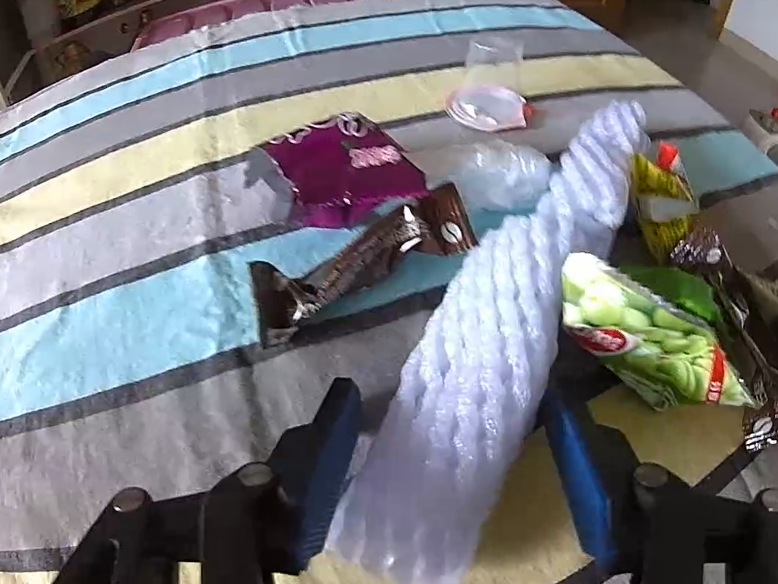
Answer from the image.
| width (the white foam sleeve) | 33 millimetres |
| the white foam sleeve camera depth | 108 millimetres |
